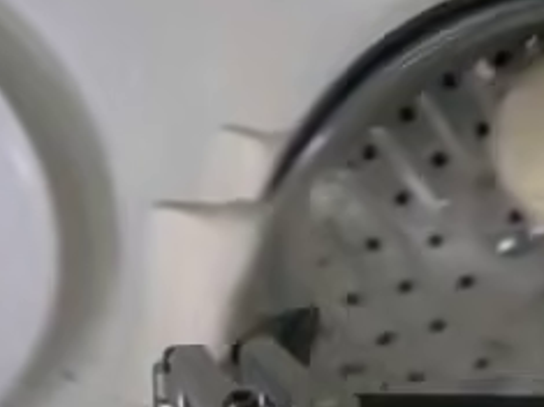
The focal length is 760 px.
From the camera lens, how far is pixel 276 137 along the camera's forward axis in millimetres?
336

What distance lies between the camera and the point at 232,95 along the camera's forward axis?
18.39 inches

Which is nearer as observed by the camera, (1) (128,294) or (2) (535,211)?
(2) (535,211)

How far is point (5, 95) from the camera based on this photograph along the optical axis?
47.9cm

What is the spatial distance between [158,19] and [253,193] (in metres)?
0.170

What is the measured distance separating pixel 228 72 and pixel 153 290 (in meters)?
0.194

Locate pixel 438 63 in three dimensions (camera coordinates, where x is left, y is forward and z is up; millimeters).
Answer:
(-68, 300, 57)

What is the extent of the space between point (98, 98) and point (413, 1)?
0.195 metres

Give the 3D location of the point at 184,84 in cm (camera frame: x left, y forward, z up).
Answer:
(5.0, 46.7, 7.2)

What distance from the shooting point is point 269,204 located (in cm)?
29.0

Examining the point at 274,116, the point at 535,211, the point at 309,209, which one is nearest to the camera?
the point at 535,211

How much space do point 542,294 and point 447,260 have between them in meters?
0.048

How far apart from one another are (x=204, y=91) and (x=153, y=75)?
0.031 meters

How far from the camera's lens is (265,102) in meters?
0.466

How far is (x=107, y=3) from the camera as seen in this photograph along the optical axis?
0.455m

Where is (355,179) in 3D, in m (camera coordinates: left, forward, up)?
(-0.036, 0.326, 0.010)

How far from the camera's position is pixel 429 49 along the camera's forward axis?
0.962 feet

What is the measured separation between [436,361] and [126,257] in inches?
9.11

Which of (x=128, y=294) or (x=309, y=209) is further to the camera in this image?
(x=128, y=294)

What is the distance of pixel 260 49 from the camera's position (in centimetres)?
45.5

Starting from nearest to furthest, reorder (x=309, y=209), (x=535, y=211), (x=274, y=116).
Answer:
(x=535, y=211) → (x=309, y=209) → (x=274, y=116)

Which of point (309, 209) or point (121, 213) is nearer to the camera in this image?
point (309, 209)

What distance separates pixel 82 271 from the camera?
1.693 ft
